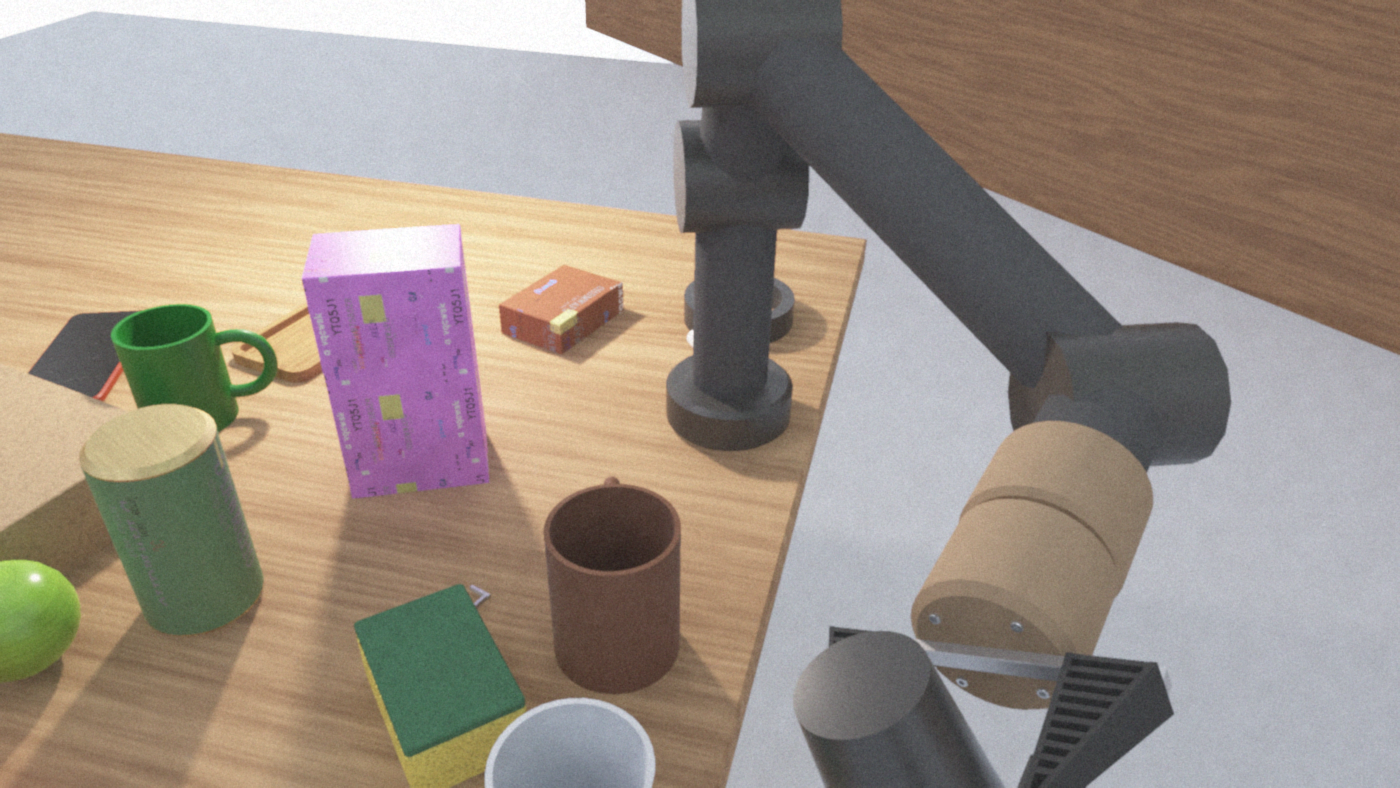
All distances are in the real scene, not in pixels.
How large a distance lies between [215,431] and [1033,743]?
1.464 m

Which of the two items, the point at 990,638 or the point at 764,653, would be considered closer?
the point at 990,638

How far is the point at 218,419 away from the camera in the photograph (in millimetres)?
725

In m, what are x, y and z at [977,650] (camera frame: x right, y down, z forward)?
(0.108, 0.100, 0.382)

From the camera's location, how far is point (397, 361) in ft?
2.027

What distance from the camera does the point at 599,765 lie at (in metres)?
0.455

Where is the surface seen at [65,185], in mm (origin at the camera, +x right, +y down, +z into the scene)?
(-714, -235, 1107)

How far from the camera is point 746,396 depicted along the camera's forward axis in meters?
0.717

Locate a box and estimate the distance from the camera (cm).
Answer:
(399,357), 61.6 cm

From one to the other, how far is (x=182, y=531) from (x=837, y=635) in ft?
1.155

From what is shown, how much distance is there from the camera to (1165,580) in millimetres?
1938

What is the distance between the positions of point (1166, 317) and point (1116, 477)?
268.7 centimetres

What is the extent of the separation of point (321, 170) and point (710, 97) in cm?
344.8

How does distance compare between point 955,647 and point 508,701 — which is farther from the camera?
point 508,701

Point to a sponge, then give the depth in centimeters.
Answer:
[439,685], 49.0 centimeters

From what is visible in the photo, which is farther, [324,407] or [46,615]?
[324,407]

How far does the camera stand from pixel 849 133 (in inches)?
20.21

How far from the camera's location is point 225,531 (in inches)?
21.50

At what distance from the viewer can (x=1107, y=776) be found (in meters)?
1.569
